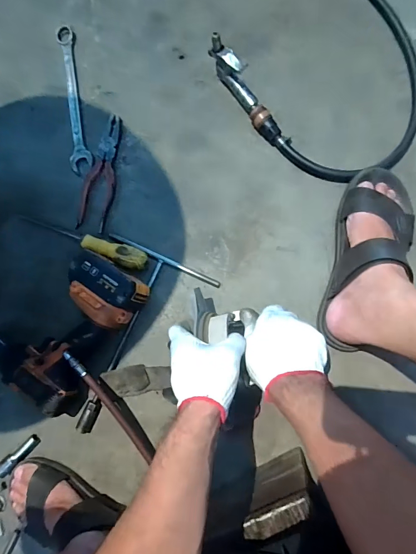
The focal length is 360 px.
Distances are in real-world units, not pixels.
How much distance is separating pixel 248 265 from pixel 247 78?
0.313 meters

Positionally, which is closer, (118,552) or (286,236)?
(118,552)

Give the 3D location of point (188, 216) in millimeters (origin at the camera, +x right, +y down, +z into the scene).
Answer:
(-32, -97, 582)

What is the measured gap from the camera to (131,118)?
610 millimetres

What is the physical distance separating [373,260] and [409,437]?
27.3cm

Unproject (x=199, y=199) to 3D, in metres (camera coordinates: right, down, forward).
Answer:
(-0.013, -0.124, 0.583)

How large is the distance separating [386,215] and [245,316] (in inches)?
9.30

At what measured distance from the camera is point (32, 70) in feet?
2.138

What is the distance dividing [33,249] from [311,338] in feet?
1.569

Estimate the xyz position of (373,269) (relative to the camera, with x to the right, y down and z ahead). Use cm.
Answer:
(20.7, -0.8, 45.5)

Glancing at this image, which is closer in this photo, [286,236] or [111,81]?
[286,236]

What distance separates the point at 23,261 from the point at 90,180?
0.607ft

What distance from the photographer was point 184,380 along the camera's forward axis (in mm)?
403

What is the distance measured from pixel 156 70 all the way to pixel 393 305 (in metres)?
0.528

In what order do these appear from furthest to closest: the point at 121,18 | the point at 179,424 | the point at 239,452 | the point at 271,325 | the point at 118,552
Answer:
the point at 121,18, the point at 239,452, the point at 271,325, the point at 179,424, the point at 118,552

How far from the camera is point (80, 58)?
63.3 cm

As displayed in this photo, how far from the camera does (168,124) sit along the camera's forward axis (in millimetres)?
607

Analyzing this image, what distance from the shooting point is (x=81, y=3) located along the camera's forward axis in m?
0.649

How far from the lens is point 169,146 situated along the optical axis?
0.599 m

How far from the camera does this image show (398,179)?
0.534 metres

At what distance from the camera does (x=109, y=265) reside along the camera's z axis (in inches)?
19.97

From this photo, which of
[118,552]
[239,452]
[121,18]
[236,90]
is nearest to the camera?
[118,552]

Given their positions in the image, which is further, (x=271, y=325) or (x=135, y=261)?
(x=135, y=261)
